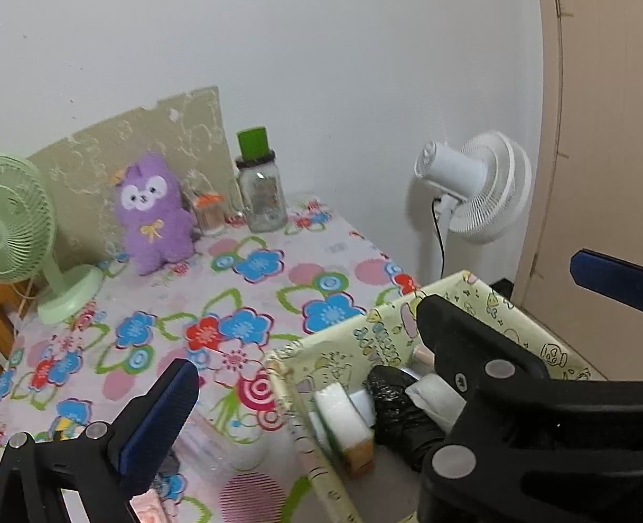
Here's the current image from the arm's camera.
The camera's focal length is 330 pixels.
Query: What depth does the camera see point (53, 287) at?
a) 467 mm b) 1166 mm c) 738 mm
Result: a
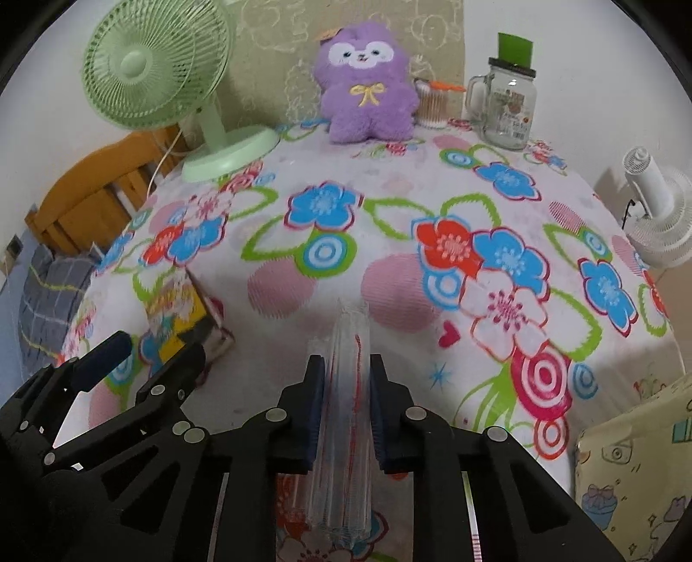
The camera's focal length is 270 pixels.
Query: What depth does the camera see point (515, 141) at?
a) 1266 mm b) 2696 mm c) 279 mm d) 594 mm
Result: c
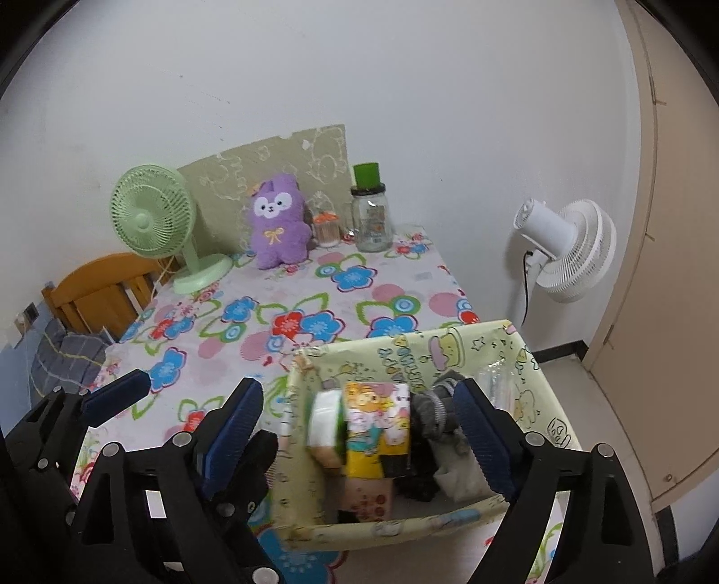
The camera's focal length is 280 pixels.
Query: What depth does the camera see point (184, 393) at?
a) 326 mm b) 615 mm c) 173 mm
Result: a
